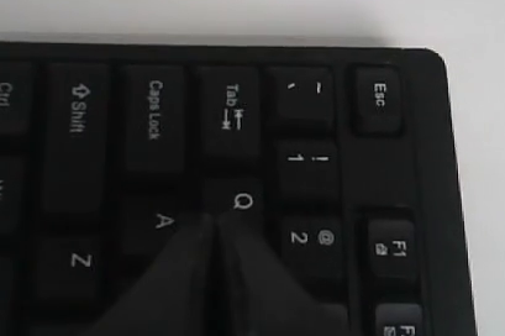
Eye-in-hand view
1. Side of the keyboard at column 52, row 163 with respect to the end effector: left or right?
left
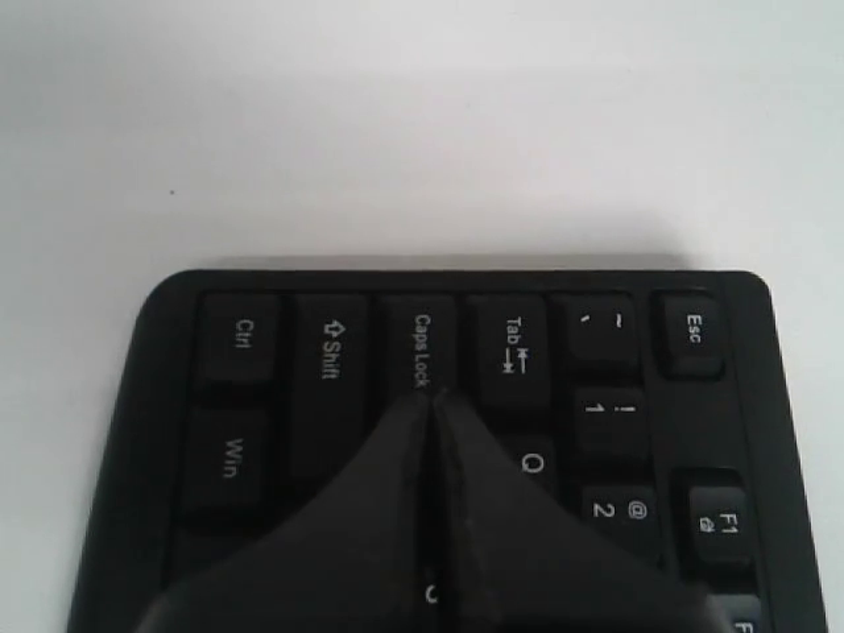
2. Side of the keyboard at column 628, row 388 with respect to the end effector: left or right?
right
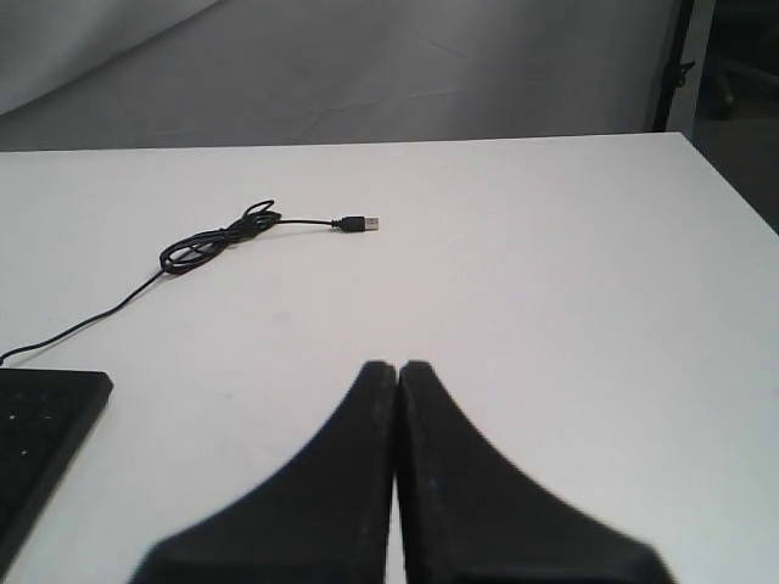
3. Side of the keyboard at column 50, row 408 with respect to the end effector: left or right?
left
